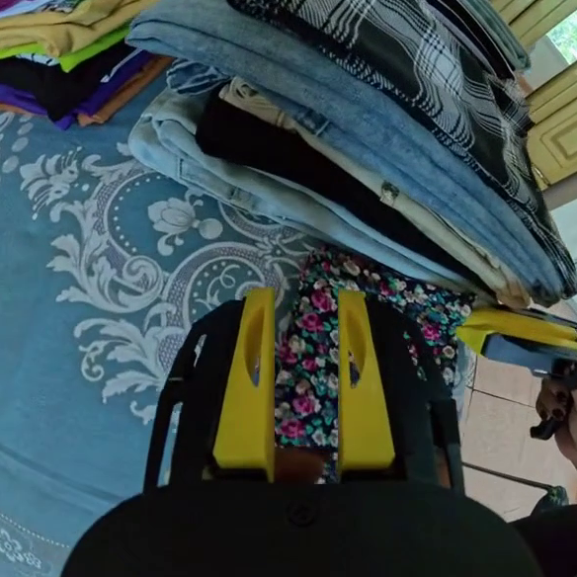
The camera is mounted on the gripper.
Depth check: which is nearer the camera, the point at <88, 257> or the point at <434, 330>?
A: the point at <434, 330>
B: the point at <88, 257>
B

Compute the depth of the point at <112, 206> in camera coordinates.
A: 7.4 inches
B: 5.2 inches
A

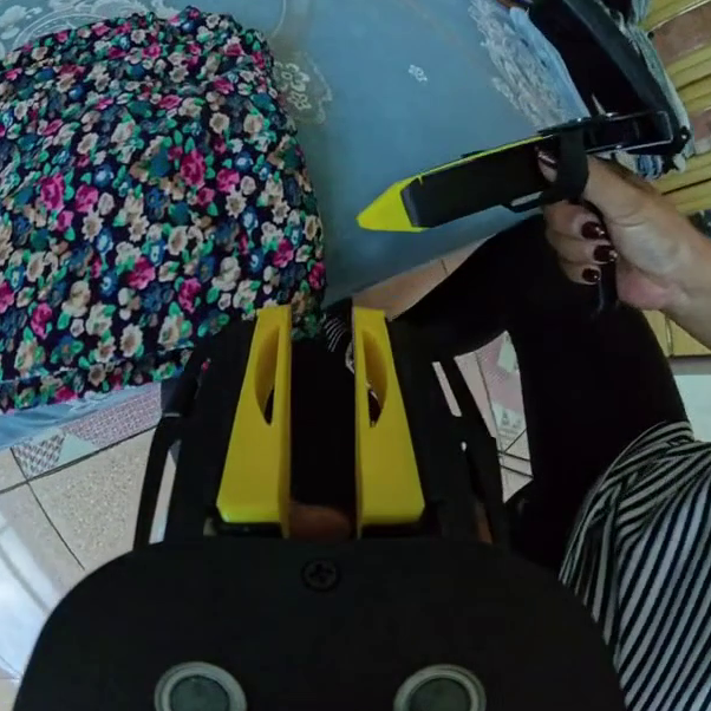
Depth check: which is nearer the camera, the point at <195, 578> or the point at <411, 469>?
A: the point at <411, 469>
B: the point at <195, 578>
B

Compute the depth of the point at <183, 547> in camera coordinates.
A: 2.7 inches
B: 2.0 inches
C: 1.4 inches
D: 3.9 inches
B

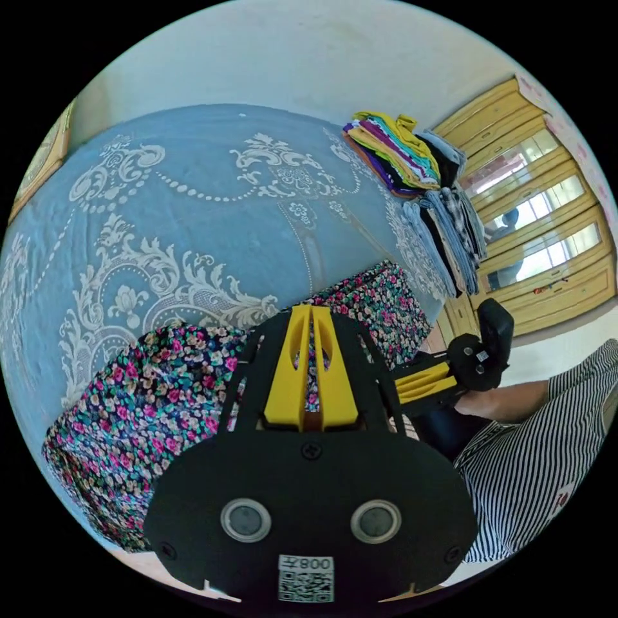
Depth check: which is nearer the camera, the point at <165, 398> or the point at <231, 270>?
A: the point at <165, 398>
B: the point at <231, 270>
A

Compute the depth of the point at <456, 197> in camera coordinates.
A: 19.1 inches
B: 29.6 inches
A

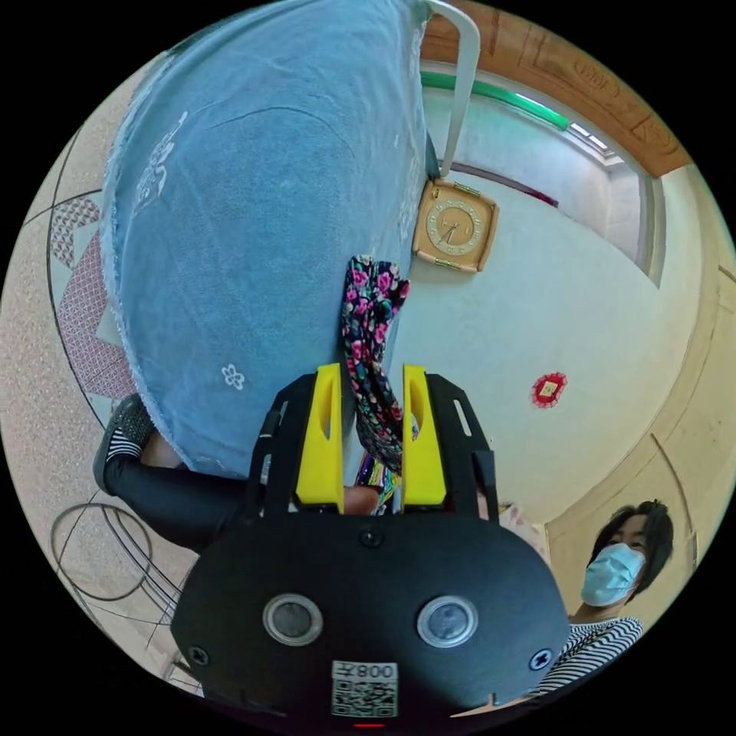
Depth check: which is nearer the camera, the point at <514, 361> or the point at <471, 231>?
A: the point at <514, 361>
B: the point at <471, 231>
B

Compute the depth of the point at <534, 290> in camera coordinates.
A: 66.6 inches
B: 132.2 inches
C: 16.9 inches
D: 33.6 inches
D

